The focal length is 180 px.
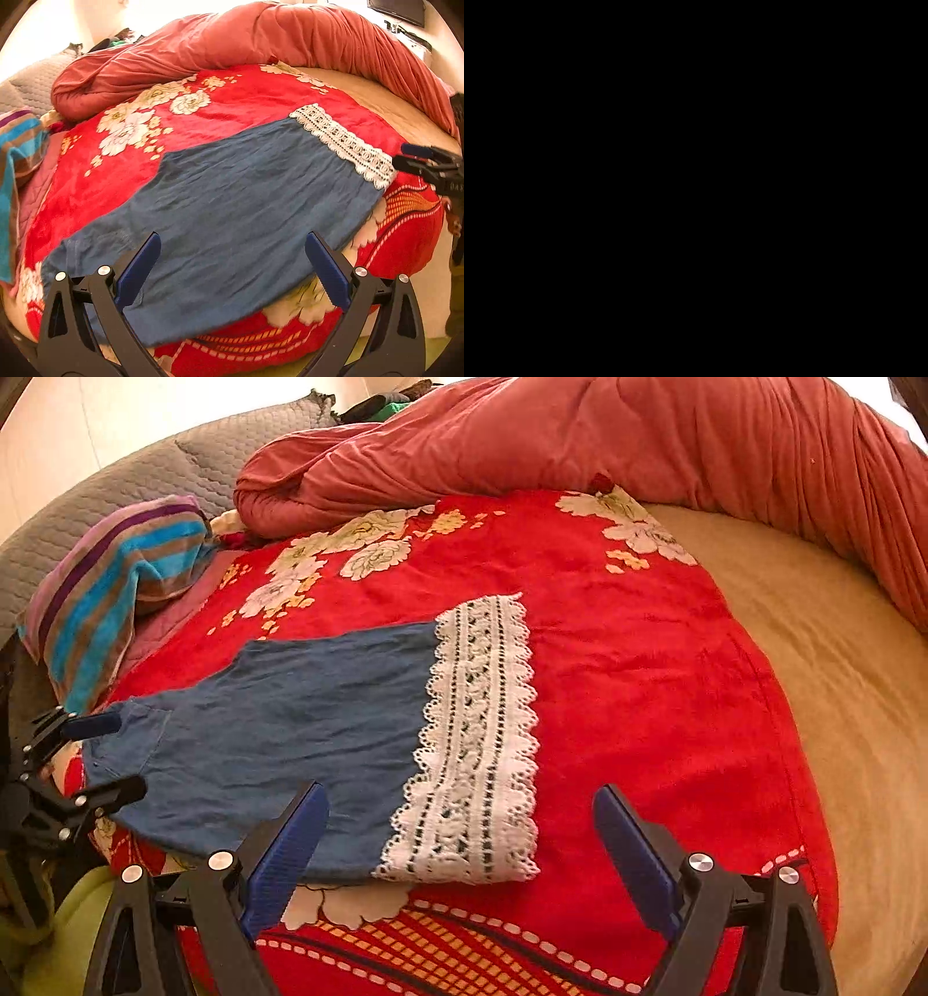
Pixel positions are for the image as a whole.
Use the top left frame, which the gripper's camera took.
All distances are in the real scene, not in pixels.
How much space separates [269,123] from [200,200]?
18.1 cm

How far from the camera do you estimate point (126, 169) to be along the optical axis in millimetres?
282

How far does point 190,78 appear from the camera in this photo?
1.652 ft

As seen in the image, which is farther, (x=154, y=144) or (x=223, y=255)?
(x=154, y=144)

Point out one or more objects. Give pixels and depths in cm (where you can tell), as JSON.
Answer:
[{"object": "white lace hem", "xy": [345, 145]}, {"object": "bunched salmon duvet", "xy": [261, 41], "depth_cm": 48.7}, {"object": "red floral blanket", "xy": [220, 107], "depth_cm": 37.3}]

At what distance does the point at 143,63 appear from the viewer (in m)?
0.456

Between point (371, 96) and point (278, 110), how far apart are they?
1.173ft

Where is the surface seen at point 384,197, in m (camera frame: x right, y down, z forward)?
(0.208, 0.016, 0.178)

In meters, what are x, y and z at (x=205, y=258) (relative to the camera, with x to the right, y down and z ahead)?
(-0.026, 0.073, 0.168)

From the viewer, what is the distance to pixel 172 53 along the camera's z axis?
0.464 m

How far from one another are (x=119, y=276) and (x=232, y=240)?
0.411 feet

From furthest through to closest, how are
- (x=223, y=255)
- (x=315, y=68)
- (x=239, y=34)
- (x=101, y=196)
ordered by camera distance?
(x=315, y=68) > (x=239, y=34) > (x=101, y=196) > (x=223, y=255)

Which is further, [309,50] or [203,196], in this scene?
[309,50]

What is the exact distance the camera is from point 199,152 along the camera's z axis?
26.4cm

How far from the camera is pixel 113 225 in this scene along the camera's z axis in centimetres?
19.7

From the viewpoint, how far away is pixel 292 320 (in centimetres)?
12.5

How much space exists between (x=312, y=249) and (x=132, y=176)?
0.281m

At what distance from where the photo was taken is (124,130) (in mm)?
376
